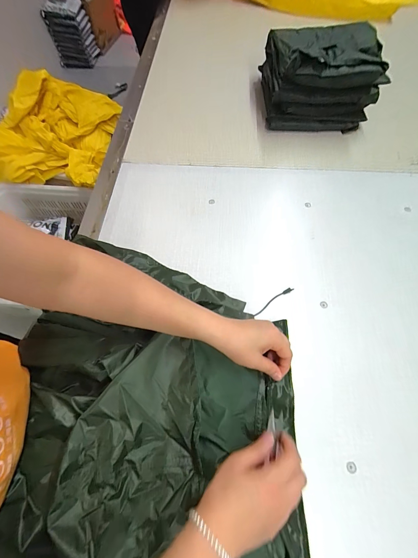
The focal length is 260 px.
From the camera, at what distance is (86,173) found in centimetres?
114.4

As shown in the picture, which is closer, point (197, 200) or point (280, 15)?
point (197, 200)

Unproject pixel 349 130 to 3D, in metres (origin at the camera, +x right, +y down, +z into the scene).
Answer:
(0.380, -0.402, 0.696)

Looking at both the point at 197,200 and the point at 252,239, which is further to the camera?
the point at 197,200

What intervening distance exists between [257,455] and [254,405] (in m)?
0.090

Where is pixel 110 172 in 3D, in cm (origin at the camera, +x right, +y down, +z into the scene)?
(-24.5, -26.5, 63.9)

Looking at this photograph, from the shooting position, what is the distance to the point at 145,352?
0.375 metres

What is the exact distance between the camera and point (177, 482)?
1.102 feet

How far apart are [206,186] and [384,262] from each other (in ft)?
1.353

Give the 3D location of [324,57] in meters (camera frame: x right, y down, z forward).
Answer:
(0.275, -0.530, 0.613)

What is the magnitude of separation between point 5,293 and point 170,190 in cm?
43.1

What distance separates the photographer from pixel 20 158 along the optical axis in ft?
3.690

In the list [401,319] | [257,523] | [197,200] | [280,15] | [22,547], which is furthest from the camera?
[280,15]

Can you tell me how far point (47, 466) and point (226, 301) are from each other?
1.178 feet

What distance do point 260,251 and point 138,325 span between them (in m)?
0.293

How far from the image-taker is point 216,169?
0.638m

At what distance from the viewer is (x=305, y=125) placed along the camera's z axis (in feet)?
2.297

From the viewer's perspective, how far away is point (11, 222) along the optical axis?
245mm

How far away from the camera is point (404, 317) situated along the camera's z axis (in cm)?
46.4

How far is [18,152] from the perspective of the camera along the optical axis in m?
1.121

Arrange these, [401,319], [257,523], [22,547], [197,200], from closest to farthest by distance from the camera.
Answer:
[257,523] → [22,547] → [401,319] → [197,200]

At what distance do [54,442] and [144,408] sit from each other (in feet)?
0.479

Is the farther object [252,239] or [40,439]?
[252,239]
